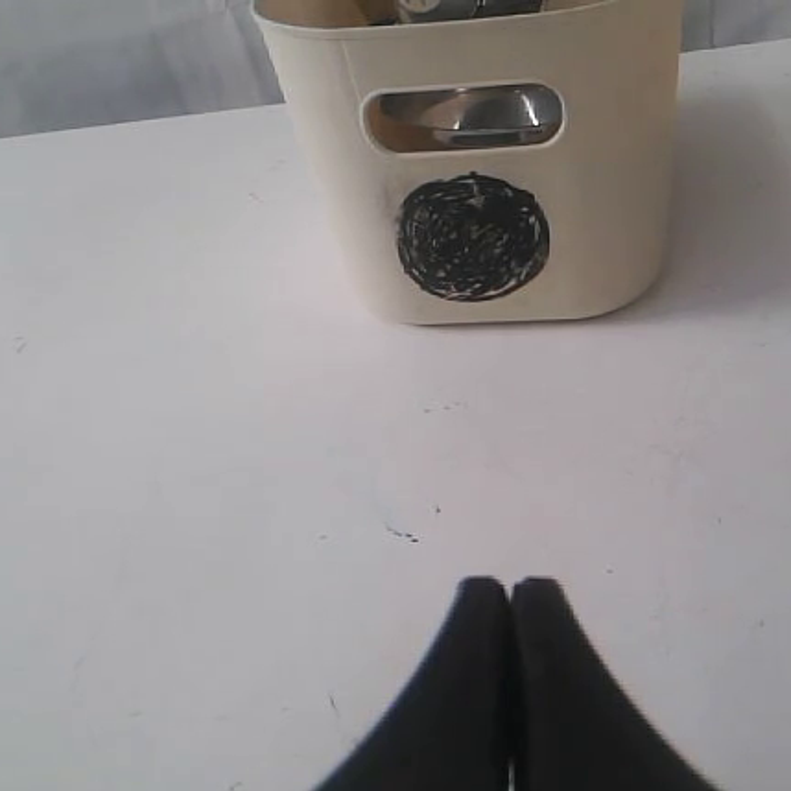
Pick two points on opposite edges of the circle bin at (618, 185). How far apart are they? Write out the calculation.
True span: about 15.3 cm
Edge pixels: (316, 163), (672, 163)
Apparent span = 672 - 316 = 356 px
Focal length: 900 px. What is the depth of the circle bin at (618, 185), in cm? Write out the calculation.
Distance from the camera = focal length * true span / apparent span = 900 * 15.3 / 356 = 38.7 cm
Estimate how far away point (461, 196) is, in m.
0.377
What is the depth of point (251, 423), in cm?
39.4
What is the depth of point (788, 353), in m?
0.392
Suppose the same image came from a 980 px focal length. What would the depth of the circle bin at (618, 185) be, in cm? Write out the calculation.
Distance from the camera = focal length * true span / apparent span = 980 * 15.3 / 356 = 42.1 cm
